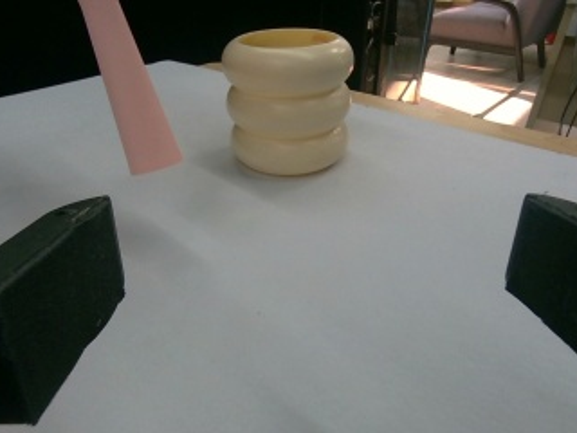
Which is farther from the spot the photo was taken from, the surface at (161, 233) or the surface at (312, 363)?
Answer: surface at (161, 233)
Between the surface at (65, 163) and the surface at (42, 340), what's the distance in cm? Roughly is fine. Just the number.
Answer: 34
What distance separates the surface at (127, 401) from the camera in cm? Roughly is fine. Just the number.
Answer: 16
